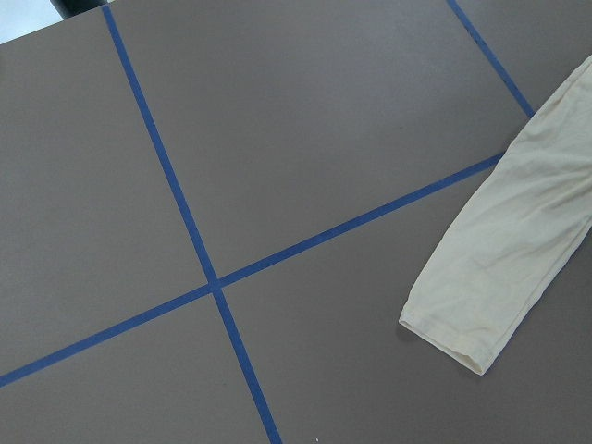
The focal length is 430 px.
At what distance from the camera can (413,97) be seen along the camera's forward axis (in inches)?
19.71

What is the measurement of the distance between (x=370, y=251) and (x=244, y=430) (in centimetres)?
21.3

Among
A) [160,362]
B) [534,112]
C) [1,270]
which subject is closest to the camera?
[160,362]

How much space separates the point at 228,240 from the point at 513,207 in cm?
30.4

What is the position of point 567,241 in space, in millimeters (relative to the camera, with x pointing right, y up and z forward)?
(279, -18, 443)

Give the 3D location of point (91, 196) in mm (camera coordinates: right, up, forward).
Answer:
(-227, 31, 475)

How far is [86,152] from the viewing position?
491 mm

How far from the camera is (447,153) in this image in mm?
480

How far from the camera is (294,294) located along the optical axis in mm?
439

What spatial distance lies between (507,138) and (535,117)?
0.038 metres

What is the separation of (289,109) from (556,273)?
0.334m

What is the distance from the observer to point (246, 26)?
0.536m

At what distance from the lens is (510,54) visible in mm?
514

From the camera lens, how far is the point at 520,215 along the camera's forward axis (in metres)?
0.451

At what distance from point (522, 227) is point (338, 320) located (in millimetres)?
215

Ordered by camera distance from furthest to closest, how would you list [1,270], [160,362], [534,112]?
[534,112], [1,270], [160,362]

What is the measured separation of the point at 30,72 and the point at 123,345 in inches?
14.03

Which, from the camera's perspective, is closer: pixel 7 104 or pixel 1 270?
pixel 1 270

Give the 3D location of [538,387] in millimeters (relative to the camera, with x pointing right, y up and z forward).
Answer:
(230, -154, 406)

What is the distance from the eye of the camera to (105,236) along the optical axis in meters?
0.461

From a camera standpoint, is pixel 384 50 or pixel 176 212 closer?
pixel 176 212

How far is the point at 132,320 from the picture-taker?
1.427 feet
